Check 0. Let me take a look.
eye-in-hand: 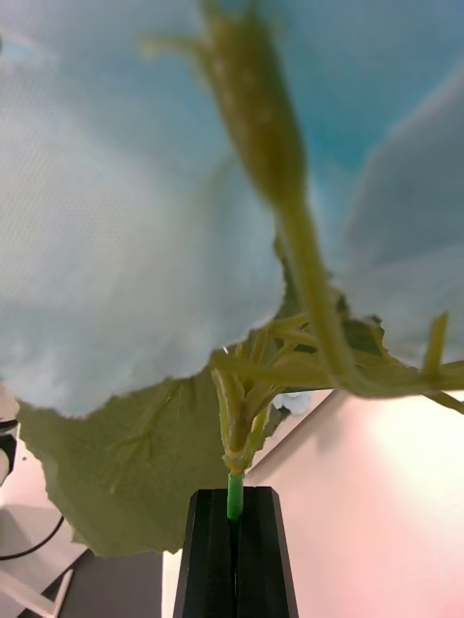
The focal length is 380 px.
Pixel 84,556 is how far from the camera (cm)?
266
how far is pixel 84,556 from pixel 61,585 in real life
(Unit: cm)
21
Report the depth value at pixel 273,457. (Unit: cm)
59
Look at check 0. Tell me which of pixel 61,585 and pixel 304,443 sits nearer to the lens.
pixel 304,443
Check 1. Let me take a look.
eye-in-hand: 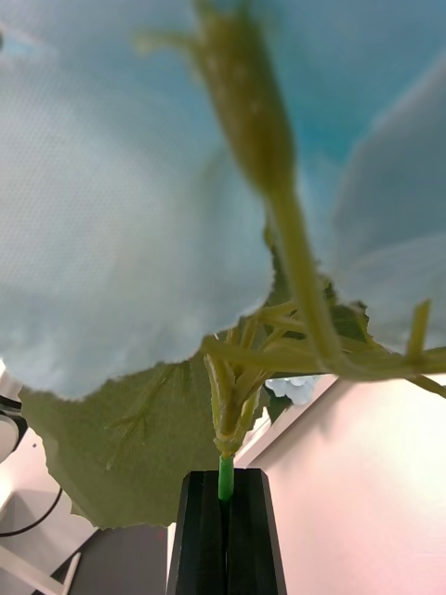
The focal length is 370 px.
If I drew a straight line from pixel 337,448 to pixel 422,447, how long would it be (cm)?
12
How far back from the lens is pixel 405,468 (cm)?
38
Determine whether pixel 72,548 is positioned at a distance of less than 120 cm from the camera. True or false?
false
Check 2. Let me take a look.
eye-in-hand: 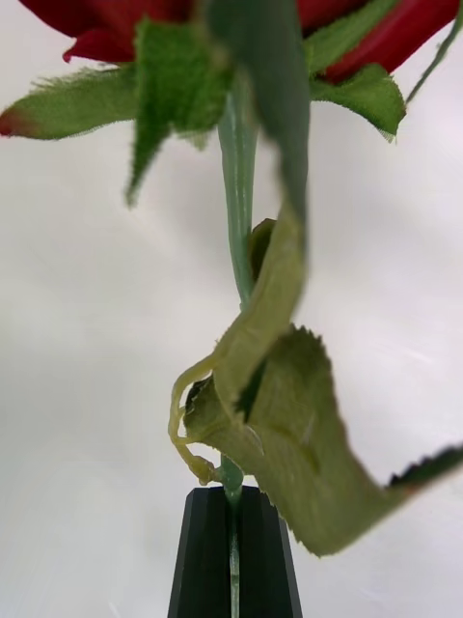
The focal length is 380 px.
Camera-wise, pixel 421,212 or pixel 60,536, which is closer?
pixel 421,212
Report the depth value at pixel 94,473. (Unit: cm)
17
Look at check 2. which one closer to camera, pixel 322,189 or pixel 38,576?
pixel 322,189
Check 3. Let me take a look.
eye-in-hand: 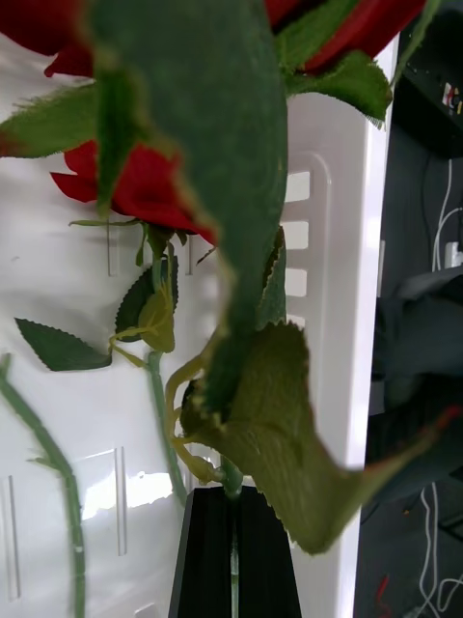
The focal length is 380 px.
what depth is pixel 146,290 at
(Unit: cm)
22
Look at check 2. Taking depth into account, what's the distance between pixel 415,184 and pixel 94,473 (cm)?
18
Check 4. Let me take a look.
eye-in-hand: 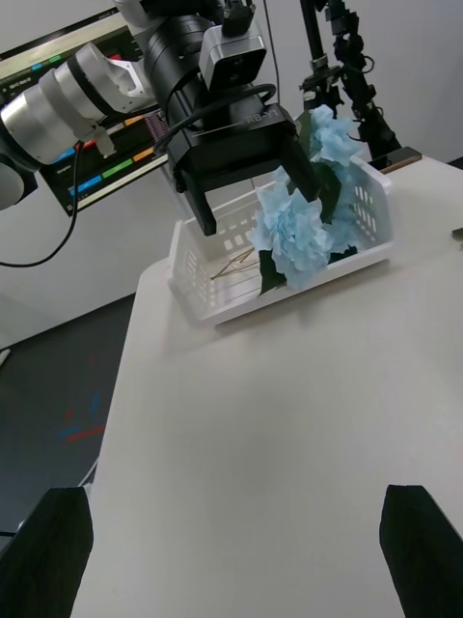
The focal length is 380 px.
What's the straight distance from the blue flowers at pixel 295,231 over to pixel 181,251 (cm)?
24
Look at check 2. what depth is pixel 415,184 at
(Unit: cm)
13
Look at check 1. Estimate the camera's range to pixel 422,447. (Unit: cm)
38
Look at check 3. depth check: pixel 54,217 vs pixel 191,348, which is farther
pixel 191,348
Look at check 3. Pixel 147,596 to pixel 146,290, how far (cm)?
20
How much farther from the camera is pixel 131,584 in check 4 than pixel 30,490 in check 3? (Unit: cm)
16
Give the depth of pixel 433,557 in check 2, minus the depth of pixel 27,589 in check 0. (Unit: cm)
-236
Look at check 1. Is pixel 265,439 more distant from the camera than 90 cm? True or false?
false
